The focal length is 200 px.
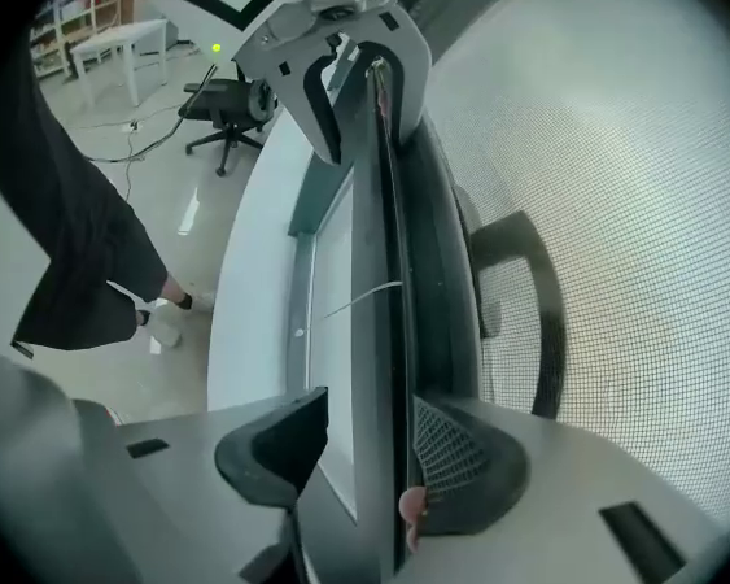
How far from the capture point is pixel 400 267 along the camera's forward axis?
0.113 m

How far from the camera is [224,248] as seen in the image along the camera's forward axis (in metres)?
0.957

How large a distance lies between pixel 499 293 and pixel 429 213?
0.068m

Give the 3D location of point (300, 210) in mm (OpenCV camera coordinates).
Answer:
(-233, -292, 657)

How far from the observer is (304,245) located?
0.792 m

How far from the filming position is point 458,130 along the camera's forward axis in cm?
16.0

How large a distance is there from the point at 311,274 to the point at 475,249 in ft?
2.345

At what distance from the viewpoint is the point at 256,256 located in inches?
28.78

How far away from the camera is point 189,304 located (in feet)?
2.396

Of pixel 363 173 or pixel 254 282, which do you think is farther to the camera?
pixel 254 282

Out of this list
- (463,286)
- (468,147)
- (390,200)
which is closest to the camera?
(463,286)

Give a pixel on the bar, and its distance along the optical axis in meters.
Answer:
[379,287], 0.119 meters

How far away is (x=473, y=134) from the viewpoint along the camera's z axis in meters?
0.145

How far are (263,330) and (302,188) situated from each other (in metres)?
0.523

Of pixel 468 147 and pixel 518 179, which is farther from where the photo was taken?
pixel 468 147

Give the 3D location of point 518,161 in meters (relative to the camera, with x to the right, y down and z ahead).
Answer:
(0.117, -0.101, 0.110)

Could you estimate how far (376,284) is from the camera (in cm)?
12.2

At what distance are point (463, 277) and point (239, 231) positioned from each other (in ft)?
2.904
